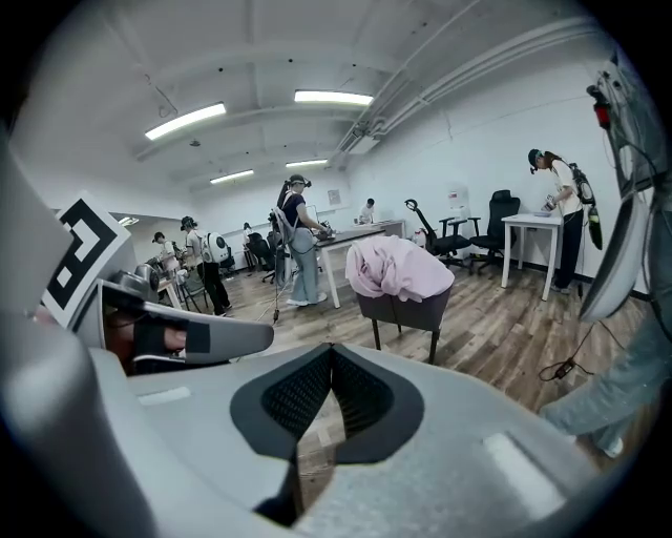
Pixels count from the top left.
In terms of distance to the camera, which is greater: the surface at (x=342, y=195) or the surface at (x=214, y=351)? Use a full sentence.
In terms of distance to the camera, between the surface at (x=342, y=195) and the surface at (x=214, y=351) the larger belongs to the surface at (x=342, y=195).

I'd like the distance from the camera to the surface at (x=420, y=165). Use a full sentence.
As far as I can tell, the surface at (x=420, y=165) is 8.8 ft from the camera.

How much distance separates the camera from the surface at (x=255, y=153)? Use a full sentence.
The camera sees the surface at (x=255, y=153) at a depth of 12.1 ft.

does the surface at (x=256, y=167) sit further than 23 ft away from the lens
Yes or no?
No

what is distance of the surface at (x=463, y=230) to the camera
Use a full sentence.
The distance from the camera to the surface at (x=463, y=230) is 7.0 ft.

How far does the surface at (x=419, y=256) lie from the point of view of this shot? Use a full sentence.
The distance from the camera to the surface at (x=419, y=256) is 1.4 ft.

